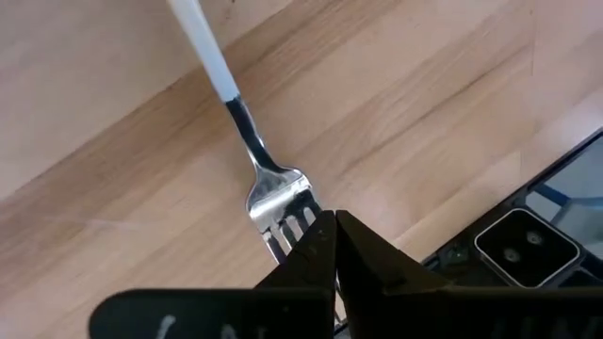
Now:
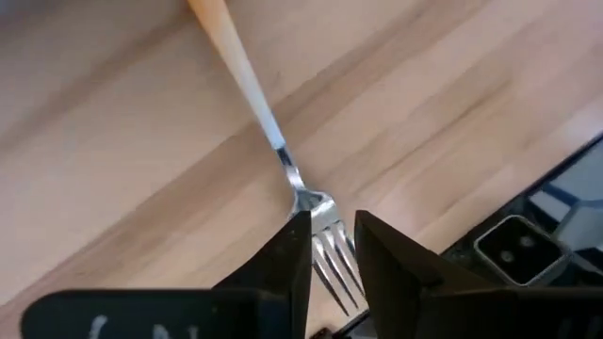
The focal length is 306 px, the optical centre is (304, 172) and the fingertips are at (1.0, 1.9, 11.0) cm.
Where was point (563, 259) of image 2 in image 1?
[578, 257]
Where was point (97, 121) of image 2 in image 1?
out of view
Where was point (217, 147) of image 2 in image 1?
[146, 100]
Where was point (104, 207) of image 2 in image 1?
out of view
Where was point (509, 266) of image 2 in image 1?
[513, 267]
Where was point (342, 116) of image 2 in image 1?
[321, 69]
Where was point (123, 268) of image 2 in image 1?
[29, 261]
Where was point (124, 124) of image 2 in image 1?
out of view
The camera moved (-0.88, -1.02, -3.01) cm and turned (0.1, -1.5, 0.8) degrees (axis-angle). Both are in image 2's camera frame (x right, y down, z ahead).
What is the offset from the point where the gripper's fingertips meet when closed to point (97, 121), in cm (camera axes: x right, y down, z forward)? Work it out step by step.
Same point in image 1: out of view, so can't triangulate
Depth by eye ≈ 9.7 cm
Right of the camera = (x − centre x) × depth / focal length = (97 − 304) × 9.7 / 306 = -6.6 cm
Down from the camera = (y − centre y) × depth / focal length = (121 − 172) × 9.7 / 306 = -1.6 cm
From the fingertips = (right, down, depth) − fingertips = (-6.6, -1.6, 9.7) − (1.0, 1.9, 11.0) = (-7.6, -3.5, -1.3) cm
Would closing now pinch that exact spot? no
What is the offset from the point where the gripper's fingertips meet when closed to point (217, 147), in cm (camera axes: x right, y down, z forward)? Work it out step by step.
Same point in image 1: (146, 100)
Lens distortion: small
Without the rotation = (146, 100) rotated by (-0.1, 1.5, -0.8) degrees = (155, 104)
Shift in x = 155 − 217 = -62 px
Pixels from centre = 155 − 304 = -149 px
Depth = (focal length × move right − pixels from centre × move ahead) / shift = (306 × (-0.88) − (-149) × (-3.01)) / (-62) = (-269.28 − 448.49) / (-62) = -717.77 / (-62) = 11.6 cm
Right of the camera = (x − centre x) × depth / focal length = (217 − 304) × 11.6 / 306 = -3.3 cm
Down from the camera = (y − centre y) × depth / focal length = (147 − 172) × 11.6 / 306 = -0.9 cm
From the fingertips = (right, down, depth) − fingertips = (-3.3, -0.9, 11.6) − (1.0, 1.9, 11.0) = (-4.3, -2.8, 0.6) cm
Would closing now pinch that exact spot? no
